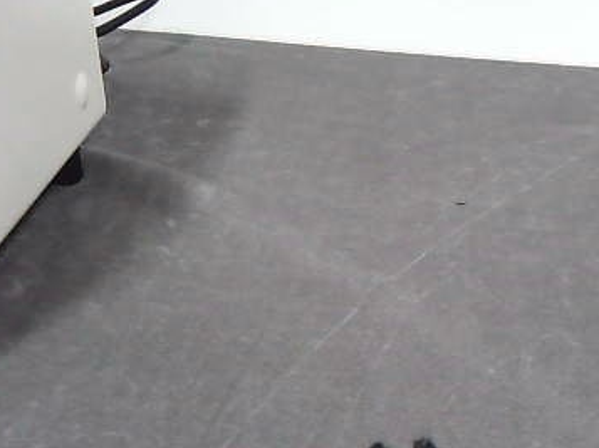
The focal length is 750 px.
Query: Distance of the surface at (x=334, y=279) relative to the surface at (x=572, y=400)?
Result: Approx. 5.0 in
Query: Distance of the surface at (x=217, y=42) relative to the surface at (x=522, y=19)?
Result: Approx. 10.3 in
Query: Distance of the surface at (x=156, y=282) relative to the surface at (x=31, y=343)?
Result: Approx. 2.4 in
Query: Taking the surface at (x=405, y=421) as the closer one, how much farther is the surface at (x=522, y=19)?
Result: Approx. 14.3 in
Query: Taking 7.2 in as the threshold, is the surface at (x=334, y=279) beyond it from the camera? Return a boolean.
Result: True
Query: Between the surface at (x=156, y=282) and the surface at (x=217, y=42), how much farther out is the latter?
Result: Approx. 12.5 in
